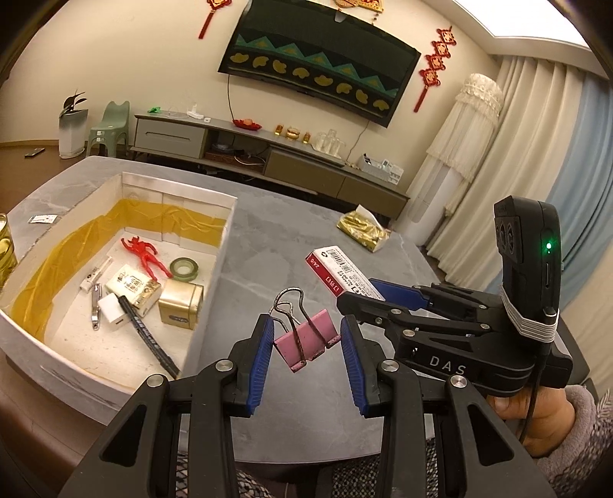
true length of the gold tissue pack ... 13.9 centimetres
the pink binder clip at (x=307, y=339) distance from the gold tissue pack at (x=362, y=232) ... 56.8 centimetres
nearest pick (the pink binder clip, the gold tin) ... The pink binder clip
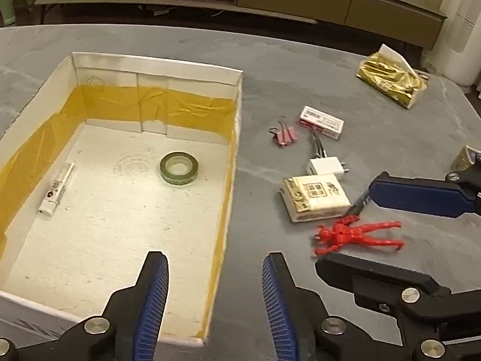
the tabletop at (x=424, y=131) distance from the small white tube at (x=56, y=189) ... 62.8 centimetres
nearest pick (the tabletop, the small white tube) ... The small white tube
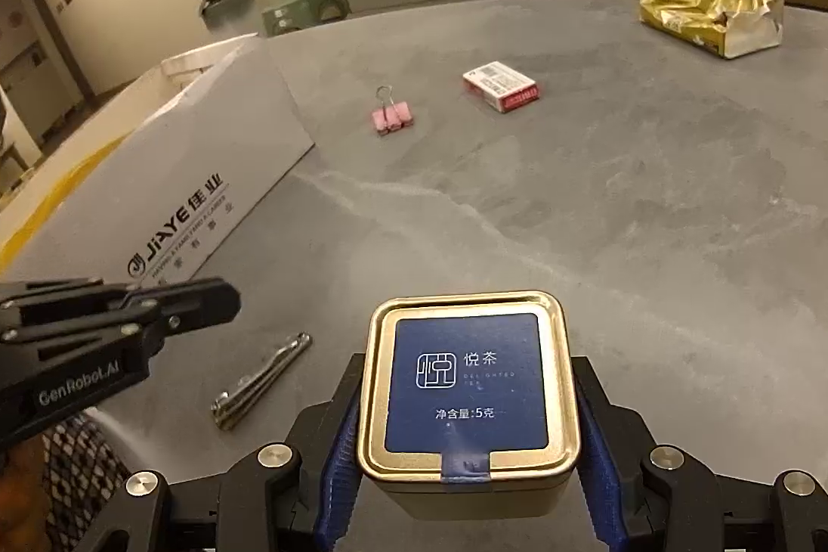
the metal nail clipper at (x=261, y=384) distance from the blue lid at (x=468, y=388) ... 18.9 centimetres
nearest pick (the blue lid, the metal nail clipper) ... The blue lid
